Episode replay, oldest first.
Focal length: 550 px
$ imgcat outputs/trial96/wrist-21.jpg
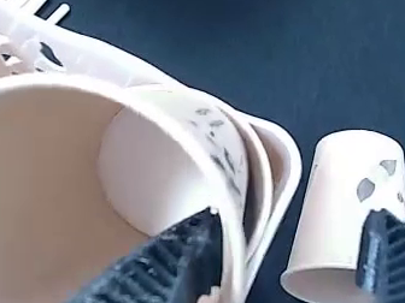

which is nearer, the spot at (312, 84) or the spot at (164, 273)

That would be the spot at (164, 273).

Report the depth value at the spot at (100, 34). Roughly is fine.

It's roughly 38 cm from the lens.

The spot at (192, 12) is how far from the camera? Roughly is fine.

Depth: 38 cm.

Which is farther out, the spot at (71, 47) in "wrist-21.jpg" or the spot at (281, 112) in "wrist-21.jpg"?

The spot at (281, 112) in "wrist-21.jpg" is more distant.

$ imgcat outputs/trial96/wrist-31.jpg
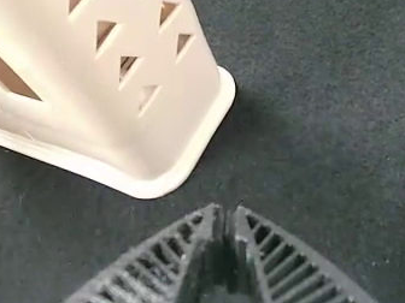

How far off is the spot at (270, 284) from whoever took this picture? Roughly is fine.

It's 11 cm away.

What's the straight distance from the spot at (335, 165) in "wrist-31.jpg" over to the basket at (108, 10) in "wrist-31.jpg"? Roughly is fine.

They're about 9 cm apart.

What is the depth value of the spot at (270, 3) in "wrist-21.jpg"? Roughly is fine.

It's about 39 cm away.

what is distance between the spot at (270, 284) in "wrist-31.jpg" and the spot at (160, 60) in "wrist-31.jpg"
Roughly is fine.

Around 10 cm, point to point.

